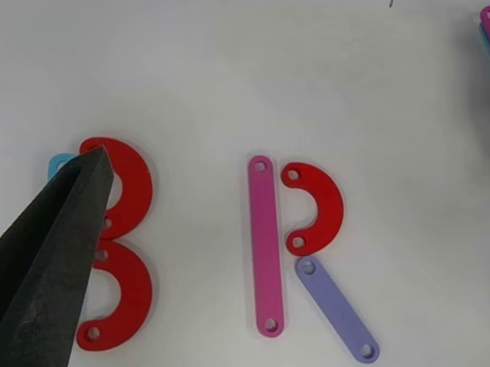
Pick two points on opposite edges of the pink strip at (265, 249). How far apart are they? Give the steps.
Physical size ~ 13.0 cm
Edges: (260, 155), (271, 337)
Size in the image = sqrt((271 - 260)**2 + (337 - 155)**2) = 182 px
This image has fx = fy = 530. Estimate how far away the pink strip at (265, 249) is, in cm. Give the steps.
Distance from the camera = focal length * physical size / size in the image = 530 * 13.0 / 182 = 37.9 cm
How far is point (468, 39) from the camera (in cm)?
45.8
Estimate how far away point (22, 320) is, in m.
0.077
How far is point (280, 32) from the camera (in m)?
0.425
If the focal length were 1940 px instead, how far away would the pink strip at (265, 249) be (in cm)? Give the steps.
Distance from the camera = focal length * physical size / size in the image = 1940 * 13.0 / 182 = 138.6 cm
